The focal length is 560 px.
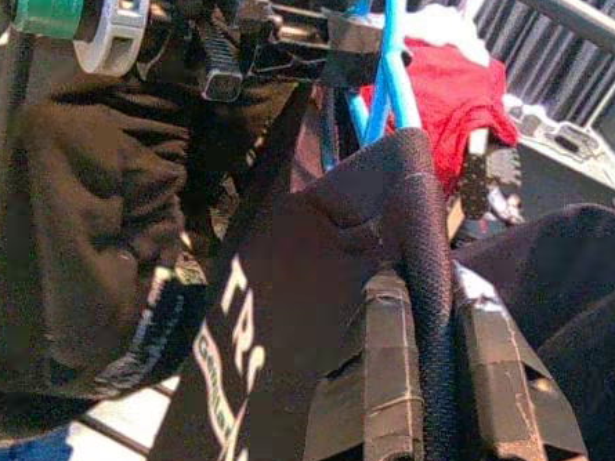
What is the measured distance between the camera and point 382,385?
2.80 inches

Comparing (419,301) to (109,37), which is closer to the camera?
(419,301)

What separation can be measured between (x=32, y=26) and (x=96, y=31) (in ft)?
0.060

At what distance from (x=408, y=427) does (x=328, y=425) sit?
11 mm

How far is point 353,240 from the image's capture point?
0.123 metres

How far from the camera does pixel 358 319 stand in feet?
0.270

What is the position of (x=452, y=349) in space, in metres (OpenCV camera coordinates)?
(0.022, 0.018, 0.081)

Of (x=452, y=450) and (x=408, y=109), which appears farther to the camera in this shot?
(x=408, y=109)

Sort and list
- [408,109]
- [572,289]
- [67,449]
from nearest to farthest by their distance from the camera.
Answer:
[408,109], [572,289], [67,449]

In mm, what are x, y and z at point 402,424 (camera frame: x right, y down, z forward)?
(11, 23, 66)

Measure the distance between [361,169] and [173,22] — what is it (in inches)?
3.65

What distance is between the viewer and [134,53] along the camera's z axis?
0.179 meters

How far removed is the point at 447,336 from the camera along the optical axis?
8.2cm

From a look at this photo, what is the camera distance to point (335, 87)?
0.187m

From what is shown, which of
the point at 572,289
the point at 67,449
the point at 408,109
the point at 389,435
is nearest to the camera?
the point at 389,435

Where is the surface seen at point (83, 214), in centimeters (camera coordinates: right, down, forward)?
(-12.7, -1.0, 33.2)

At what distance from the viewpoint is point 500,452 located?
0.205 feet

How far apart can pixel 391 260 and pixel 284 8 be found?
10.3cm

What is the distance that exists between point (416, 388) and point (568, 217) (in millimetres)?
500

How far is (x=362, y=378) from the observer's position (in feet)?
0.242

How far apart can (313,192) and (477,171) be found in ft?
3.997

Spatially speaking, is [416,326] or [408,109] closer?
[416,326]

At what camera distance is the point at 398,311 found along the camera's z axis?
0.082m
